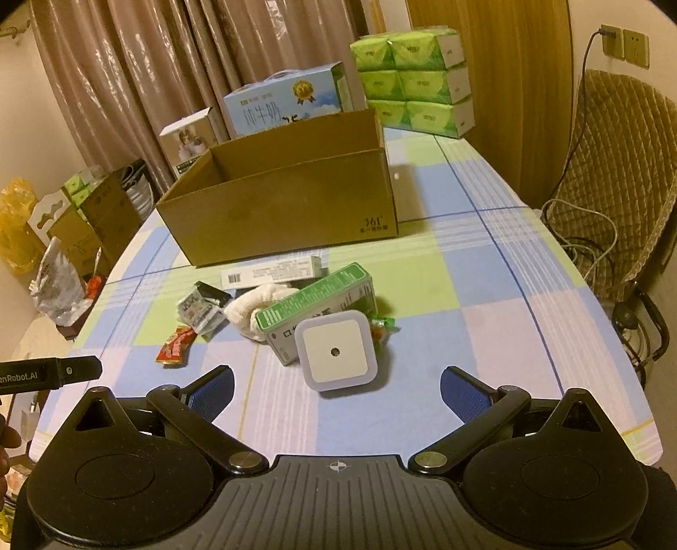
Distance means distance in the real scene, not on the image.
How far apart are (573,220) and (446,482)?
1001 mm

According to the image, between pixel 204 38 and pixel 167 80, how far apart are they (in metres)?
0.323

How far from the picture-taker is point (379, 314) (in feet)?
1.112

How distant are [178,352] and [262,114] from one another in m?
0.573

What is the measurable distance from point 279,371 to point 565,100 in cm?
105.7

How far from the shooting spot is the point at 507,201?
42.8 centimetres

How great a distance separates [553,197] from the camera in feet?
2.706

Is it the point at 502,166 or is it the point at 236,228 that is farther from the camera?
the point at 502,166

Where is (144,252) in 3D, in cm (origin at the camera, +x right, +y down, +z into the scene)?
(-41.6, -8.8, 58.7)

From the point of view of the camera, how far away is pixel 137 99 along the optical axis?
4.023ft

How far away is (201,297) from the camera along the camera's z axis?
0.396 metres

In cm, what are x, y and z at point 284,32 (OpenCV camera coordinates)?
(-24.7, -121.7, 109.3)

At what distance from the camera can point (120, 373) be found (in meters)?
0.358

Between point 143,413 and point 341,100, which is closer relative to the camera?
point 143,413

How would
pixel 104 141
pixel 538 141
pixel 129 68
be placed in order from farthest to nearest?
pixel 104 141 → pixel 129 68 → pixel 538 141

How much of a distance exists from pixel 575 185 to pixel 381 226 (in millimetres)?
727

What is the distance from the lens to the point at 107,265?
43.91 inches

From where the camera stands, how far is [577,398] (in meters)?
0.067

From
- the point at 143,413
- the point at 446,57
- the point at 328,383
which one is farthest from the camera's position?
the point at 446,57

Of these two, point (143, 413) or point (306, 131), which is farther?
point (306, 131)

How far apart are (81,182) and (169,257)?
1.187 meters

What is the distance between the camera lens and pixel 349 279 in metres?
0.303

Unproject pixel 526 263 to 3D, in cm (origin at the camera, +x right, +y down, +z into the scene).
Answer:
(22.9, -3.6, 33.6)
